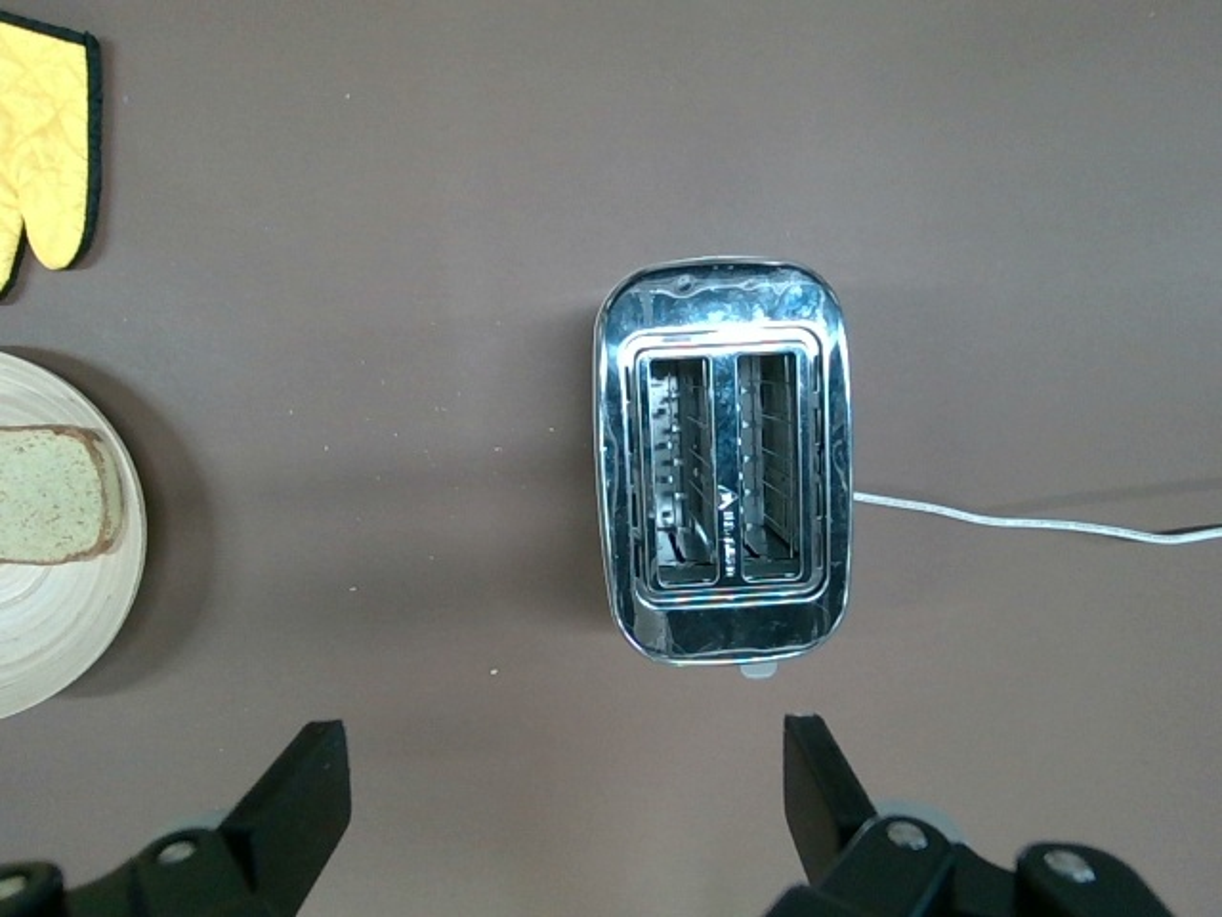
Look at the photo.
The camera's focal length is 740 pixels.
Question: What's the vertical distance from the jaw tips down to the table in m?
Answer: approximately 0.468m

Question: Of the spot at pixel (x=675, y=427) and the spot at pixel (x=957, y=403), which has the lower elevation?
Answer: the spot at pixel (x=957, y=403)

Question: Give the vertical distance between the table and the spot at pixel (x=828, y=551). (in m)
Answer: approximately 0.179m

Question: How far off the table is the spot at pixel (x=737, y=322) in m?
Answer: approximately 0.182m

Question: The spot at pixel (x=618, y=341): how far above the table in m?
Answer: approximately 0.180m

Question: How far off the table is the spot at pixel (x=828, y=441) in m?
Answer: approximately 0.179m

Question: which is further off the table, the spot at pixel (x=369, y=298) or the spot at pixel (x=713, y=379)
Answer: the spot at pixel (x=713, y=379)

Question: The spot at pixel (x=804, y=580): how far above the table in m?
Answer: approximately 0.181m

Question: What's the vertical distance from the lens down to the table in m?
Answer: approximately 0.623m

